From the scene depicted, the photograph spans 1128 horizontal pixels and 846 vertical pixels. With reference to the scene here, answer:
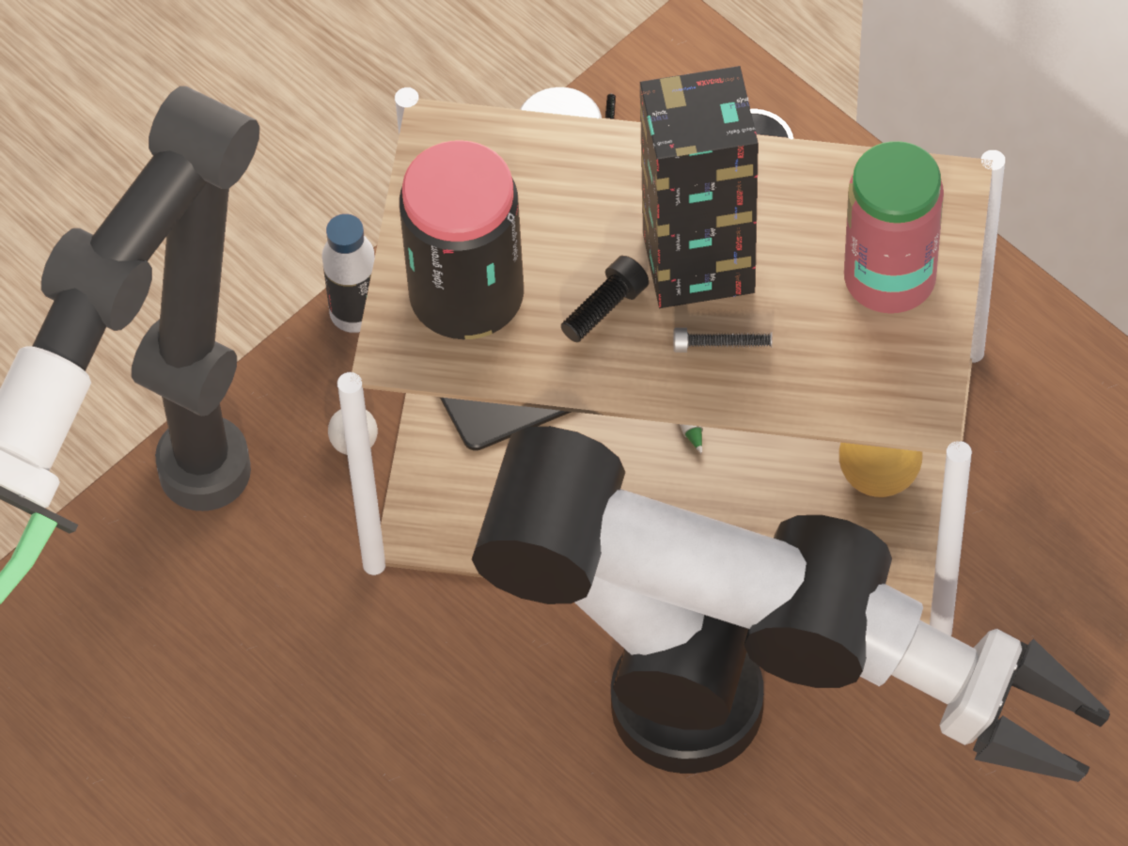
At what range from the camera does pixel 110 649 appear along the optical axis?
3.451 m

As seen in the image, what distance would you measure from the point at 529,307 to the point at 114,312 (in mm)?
310

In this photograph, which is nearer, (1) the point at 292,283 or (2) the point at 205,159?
(2) the point at 205,159

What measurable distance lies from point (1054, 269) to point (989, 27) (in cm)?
31.0

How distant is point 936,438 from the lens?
126.03 inches

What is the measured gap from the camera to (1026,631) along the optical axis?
3437 mm

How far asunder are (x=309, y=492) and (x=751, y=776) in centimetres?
43.5

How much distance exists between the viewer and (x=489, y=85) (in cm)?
449.0

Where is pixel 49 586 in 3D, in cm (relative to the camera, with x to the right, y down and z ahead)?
(-41.0, 13.0, 348.1)

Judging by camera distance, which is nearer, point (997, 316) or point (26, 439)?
point (26, 439)

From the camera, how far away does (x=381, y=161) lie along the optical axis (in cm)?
444.7

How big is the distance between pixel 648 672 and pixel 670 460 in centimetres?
29.7

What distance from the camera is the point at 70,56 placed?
452.2 cm

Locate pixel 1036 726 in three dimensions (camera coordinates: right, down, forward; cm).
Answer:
(36.7, 23.5, 339.5)

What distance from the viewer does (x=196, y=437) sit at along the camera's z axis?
11.278 feet

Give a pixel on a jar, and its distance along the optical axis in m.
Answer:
(462, 240), 3.136 m

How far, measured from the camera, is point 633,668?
10.738 feet

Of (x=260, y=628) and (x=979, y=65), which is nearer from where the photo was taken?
(x=260, y=628)
